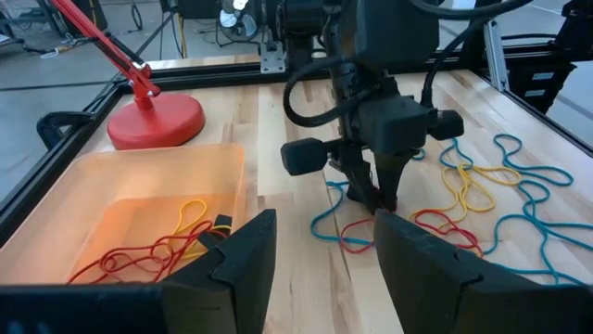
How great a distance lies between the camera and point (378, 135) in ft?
0.803

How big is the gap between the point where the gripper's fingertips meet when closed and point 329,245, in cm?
20.8

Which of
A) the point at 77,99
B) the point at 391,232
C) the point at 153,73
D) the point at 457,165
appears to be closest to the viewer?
the point at 391,232

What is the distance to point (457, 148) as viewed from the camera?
1.383ft

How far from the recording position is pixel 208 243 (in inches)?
11.43

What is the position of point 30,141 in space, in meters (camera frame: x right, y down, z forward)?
(-1.845, -0.194, 2.035)

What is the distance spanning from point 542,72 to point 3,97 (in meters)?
3.611

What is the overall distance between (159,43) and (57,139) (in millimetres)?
3380

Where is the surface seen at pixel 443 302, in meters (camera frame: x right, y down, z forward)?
(0.031, 0.029, 0.065)

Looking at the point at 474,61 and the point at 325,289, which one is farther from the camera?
the point at 474,61

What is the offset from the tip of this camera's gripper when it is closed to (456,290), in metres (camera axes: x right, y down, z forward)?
(0.021, 0.005, -0.050)

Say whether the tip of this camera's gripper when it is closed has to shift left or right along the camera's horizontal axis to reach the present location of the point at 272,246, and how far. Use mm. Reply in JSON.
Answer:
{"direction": "left", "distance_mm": 18}

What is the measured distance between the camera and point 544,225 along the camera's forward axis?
12.50 inches

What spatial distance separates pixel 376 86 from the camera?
28.1 cm

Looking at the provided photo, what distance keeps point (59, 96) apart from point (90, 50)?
1.133m

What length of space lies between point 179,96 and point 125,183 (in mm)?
214

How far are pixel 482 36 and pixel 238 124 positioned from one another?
0.509 m

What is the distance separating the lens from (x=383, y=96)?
278 mm

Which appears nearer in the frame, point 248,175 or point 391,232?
point 391,232

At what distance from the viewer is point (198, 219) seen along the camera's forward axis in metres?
0.336

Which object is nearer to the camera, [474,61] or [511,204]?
[511,204]

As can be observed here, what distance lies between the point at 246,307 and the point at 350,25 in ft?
0.713

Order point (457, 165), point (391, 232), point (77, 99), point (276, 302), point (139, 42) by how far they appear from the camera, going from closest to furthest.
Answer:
point (391, 232) → point (276, 302) → point (457, 165) → point (77, 99) → point (139, 42)

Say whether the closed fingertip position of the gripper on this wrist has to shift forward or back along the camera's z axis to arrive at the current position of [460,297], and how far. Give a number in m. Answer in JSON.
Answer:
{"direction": "back", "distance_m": 0.051}

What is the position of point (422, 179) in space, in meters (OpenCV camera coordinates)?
(0.155, 0.012, 0.379)

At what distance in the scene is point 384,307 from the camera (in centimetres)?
25.7

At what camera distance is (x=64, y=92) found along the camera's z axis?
2.592m
